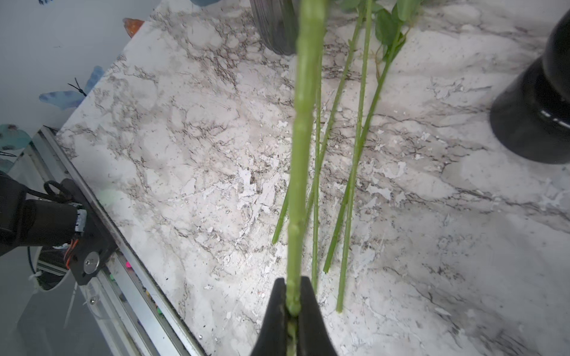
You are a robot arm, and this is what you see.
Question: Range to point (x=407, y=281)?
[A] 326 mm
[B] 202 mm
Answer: B

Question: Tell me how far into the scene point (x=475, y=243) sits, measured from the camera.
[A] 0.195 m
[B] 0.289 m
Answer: A

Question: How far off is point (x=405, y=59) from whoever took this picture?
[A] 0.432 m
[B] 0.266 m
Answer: B

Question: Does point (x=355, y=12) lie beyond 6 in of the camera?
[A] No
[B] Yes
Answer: B

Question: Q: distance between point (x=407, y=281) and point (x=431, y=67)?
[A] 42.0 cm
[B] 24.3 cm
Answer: B

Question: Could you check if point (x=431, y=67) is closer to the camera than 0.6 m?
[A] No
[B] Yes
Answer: B

